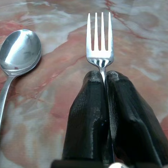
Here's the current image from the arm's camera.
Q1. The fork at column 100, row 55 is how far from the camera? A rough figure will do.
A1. 5 in.

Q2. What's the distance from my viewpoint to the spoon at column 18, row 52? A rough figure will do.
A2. 6 in.

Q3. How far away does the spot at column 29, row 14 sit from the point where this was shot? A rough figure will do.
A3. 9 in.

